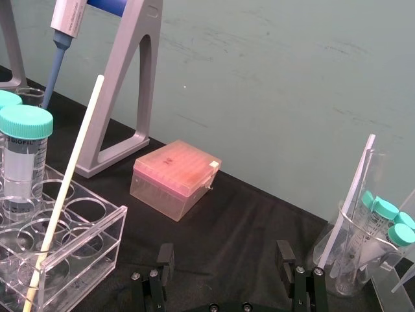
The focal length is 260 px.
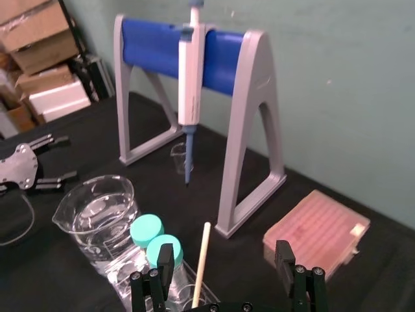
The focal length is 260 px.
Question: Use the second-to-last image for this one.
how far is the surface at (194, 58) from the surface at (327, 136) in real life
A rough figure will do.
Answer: roughly 42 centimeters

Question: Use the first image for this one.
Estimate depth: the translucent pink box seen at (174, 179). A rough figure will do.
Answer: roughly 32 centimeters

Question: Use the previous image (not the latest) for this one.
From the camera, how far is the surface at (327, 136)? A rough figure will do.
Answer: roughly 67 centimeters

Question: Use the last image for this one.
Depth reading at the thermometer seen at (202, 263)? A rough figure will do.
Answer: roughly 22 centimeters

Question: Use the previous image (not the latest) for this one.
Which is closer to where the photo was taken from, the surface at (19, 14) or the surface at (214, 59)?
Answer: the surface at (214, 59)

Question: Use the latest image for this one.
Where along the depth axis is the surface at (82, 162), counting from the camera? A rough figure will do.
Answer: roughly 58 centimeters

